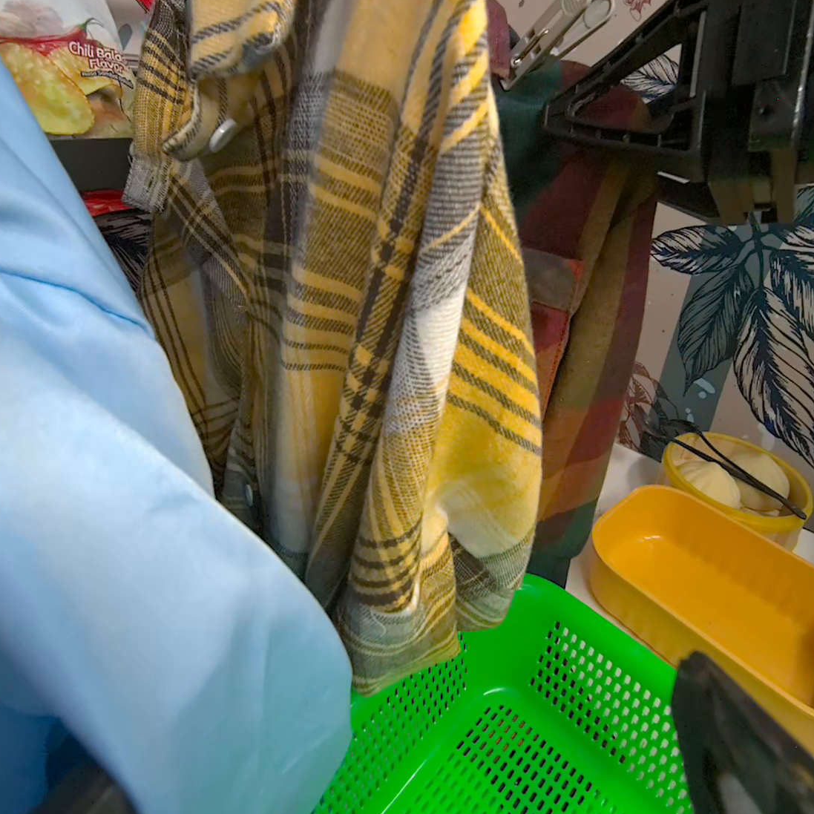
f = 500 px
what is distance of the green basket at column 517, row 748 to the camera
Around 0.393 m
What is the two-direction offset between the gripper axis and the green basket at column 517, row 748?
0.063 m to the right, 0.320 m down
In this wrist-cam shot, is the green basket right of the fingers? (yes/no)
Yes
